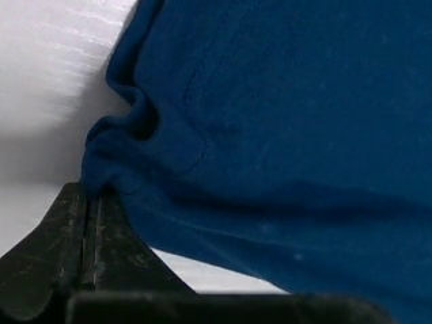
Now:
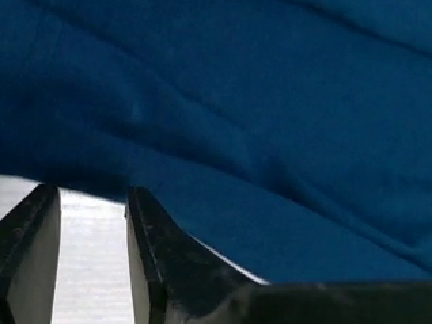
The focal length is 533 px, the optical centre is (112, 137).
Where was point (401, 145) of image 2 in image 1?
out of view
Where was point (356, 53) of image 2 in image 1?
out of view
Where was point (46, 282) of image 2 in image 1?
on the gripper
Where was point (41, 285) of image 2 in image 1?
on the gripper
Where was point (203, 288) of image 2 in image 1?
on the gripper
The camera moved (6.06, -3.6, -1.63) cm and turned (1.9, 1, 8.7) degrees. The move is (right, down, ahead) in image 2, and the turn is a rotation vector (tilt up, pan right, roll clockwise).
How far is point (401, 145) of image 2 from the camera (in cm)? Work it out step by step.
Same point in image 1: out of view, so can't triangulate
Depth by eye ≈ 21.8 cm
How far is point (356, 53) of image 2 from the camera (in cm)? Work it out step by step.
Same point in image 1: out of view, so can't triangulate
Depth by eye ≈ 20.0 cm
